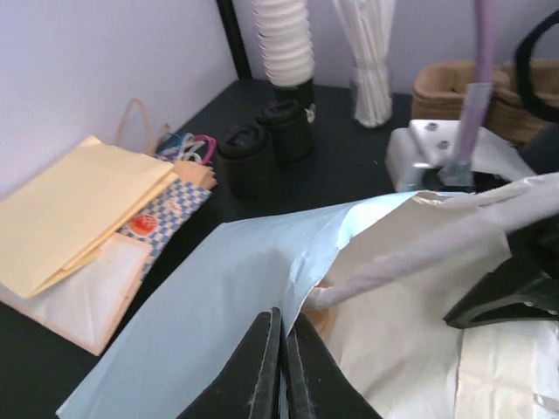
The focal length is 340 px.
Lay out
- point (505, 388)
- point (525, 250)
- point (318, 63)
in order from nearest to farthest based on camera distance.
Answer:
point (525, 250) → point (505, 388) → point (318, 63)

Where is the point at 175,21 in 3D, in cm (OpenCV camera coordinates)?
(-22.2, -40.4, 71.7)

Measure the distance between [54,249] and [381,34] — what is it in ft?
1.836

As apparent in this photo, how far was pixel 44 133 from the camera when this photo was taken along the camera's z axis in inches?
22.05

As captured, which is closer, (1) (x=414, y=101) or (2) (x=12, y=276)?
(2) (x=12, y=276)

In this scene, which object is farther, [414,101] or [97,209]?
[414,101]

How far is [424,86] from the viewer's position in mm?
521

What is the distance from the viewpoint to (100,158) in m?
0.576

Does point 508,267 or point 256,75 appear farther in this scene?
point 256,75

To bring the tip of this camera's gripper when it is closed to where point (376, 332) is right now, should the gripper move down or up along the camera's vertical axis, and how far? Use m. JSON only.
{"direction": "down", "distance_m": 0.065}

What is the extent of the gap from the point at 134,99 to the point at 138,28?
132 millimetres

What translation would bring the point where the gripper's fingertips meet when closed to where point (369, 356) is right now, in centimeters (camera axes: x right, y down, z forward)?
(7.0, 8.2, 17.5)

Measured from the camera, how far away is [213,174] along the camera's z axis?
2.001ft

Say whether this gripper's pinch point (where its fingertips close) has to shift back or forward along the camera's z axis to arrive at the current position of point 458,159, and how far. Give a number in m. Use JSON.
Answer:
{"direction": "forward", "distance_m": 0.075}

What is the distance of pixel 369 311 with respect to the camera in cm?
28.7

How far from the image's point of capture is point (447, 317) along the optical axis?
243 mm

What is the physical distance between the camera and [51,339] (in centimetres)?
45.2

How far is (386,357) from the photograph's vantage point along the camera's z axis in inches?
10.47

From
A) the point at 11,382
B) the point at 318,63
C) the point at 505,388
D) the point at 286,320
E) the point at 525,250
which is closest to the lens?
the point at 286,320

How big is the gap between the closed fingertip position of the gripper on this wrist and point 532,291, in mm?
153

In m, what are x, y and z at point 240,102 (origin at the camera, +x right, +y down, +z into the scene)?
(-0.093, -0.254, 0.792)

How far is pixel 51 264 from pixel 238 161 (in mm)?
278

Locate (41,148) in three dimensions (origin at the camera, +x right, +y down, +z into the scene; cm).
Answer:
(-39.8, -10.5, 56.2)

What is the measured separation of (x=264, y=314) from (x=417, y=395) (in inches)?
8.24

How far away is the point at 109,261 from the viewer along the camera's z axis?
1.524 ft

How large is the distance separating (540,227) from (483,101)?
0.075 meters

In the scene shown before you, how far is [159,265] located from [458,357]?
1.321 feet
